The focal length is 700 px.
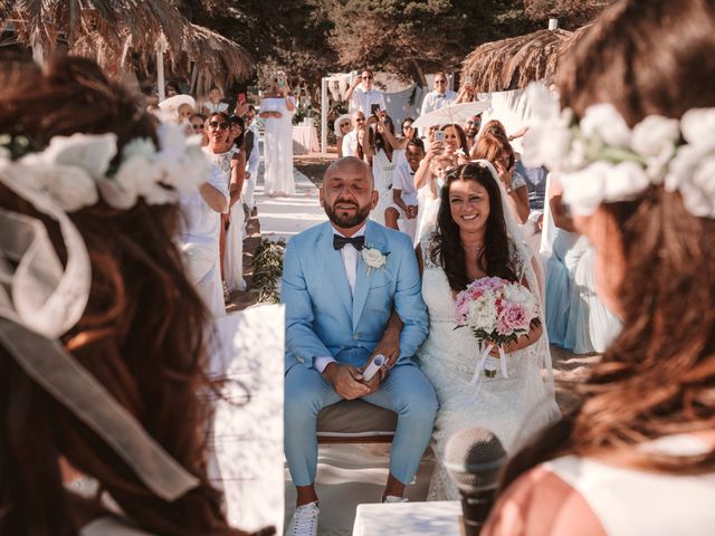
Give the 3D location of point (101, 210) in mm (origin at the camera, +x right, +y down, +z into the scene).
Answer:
(-361, -81, 981)

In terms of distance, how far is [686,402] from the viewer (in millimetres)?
962

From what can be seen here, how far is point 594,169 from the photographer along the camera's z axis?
39.1 inches

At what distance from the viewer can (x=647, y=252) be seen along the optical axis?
3.16ft

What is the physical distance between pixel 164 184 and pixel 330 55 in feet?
105

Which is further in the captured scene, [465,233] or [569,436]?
[465,233]

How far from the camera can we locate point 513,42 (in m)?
12.6

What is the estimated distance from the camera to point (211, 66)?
1395 cm

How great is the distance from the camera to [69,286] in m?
0.90

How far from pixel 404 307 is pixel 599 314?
98.8 inches

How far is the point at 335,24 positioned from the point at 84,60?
1209 inches

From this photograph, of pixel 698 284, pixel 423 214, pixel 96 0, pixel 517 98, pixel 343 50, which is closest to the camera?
pixel 698 284

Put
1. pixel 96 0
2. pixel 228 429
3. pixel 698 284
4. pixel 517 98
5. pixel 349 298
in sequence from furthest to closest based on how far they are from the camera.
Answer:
1. pixel 517 98
2. pixel 96 0
3. pixel 349 298
4. pixel 228 429
5. pixel 698 284

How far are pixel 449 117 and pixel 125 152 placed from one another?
5678mm

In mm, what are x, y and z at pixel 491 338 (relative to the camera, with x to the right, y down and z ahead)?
(664, 353, 3463)

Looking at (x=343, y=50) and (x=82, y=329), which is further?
(x=343, y=50)

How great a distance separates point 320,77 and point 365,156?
31.1 meters

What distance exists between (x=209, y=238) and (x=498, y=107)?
30.2 feet

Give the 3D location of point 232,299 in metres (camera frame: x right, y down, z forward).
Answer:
(-1.33, 0.34, 7.46)

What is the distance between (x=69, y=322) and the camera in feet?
3.00

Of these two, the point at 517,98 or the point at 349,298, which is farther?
the point at 517,98

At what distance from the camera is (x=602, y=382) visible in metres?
1.09

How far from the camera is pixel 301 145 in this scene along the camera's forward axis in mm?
28562
